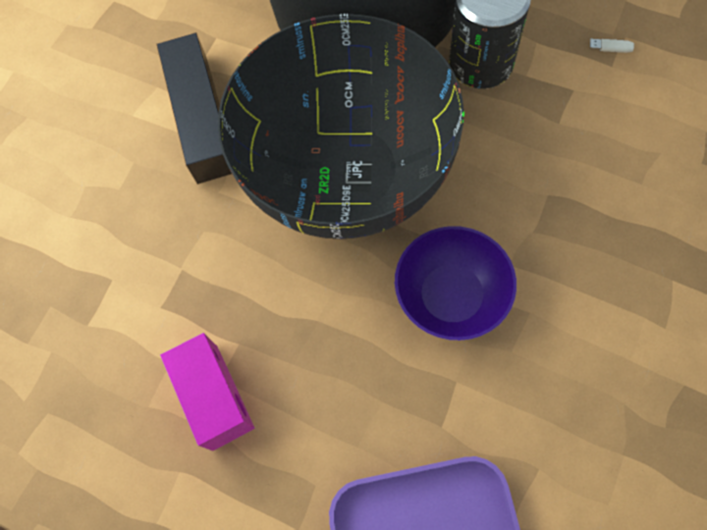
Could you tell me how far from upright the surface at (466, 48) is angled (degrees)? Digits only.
0
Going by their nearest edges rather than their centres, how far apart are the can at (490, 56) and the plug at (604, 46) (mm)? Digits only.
88
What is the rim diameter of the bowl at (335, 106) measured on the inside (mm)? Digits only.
228
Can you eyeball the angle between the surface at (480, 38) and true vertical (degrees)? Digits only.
0
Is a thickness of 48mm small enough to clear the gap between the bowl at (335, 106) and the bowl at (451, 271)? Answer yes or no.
No.
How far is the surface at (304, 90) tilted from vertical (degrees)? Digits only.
39
